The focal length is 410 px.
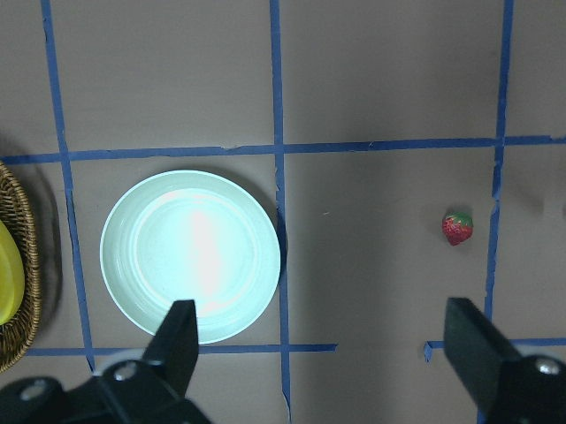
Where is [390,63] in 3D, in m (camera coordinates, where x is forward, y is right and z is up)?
(0.427, 0.103, 0.152)

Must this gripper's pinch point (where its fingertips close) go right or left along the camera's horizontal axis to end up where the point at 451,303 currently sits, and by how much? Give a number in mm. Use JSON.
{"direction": "right", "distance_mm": 43}

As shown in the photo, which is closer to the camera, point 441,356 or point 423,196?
point 423,196

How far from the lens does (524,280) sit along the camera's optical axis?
476mm

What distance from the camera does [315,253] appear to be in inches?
18.52

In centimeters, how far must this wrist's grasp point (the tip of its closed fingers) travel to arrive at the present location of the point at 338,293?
32.9

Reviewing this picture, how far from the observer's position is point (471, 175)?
45.0 cm

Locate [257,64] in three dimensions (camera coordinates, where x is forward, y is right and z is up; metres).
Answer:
(0.429, -0.034, 0.152)

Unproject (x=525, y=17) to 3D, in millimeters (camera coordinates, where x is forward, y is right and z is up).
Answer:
(416, 238, 195)

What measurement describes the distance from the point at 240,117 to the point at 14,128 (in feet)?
0.81

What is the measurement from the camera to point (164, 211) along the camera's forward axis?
1.500 ft

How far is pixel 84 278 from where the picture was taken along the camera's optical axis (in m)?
0.48

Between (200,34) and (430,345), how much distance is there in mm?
435

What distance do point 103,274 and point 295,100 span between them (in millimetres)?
283

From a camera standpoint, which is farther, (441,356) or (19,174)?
(441,356)

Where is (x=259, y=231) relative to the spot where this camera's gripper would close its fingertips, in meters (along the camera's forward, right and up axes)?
(0.295, -0.045, 0.015)

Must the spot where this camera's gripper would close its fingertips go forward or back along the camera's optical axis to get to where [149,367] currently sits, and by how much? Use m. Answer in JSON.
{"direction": "back", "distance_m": 0.052}

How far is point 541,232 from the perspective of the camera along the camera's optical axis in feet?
1.52

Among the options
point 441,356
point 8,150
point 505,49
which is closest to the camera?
point 505,49

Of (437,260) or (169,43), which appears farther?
(437,260)

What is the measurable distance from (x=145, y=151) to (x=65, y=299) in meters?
0.20

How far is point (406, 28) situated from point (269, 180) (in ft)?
0.69

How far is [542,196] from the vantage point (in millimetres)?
455

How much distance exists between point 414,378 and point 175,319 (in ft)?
1.48

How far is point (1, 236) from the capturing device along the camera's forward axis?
0.43 meters

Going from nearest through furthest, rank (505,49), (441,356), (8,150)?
(505,49), (8,150), (441,356)

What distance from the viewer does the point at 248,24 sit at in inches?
16.60
